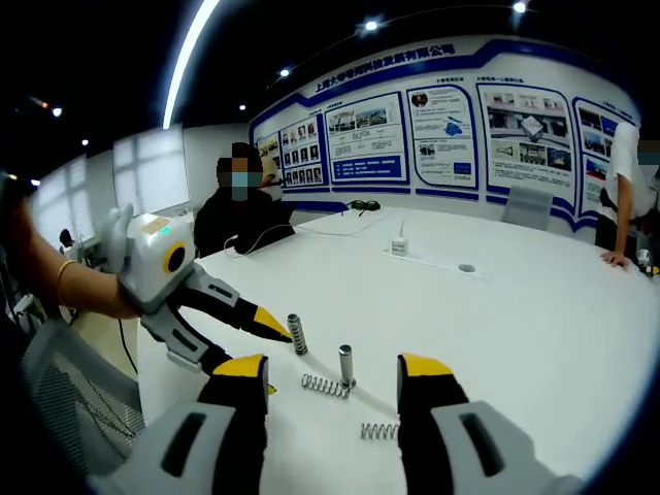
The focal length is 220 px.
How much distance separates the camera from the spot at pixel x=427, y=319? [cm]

28.8 centimetres

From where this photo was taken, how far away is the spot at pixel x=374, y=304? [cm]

34.1 centimetres

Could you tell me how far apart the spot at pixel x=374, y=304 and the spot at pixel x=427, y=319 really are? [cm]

8.9 centimetres

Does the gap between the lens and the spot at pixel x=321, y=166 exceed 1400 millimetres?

yes

